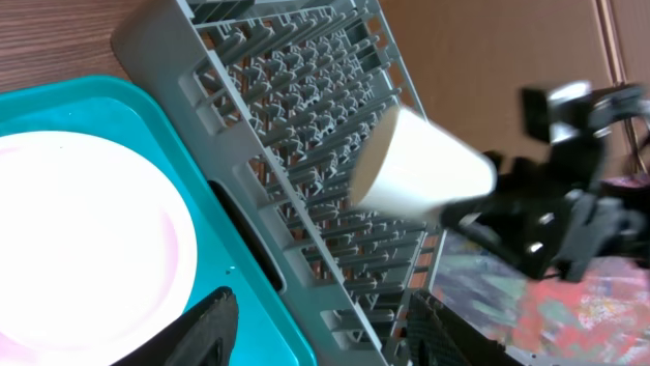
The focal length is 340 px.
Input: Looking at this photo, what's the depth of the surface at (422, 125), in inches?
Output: The depth is 8.9 in.
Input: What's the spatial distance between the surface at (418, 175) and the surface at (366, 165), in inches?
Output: It's about 1.4 in.
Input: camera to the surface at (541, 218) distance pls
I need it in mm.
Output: Maybe 215 mm.
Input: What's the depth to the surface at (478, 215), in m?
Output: I'd estimate 0.225 m.
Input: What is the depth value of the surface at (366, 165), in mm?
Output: It's 235 mm away.
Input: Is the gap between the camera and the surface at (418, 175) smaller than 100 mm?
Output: nope
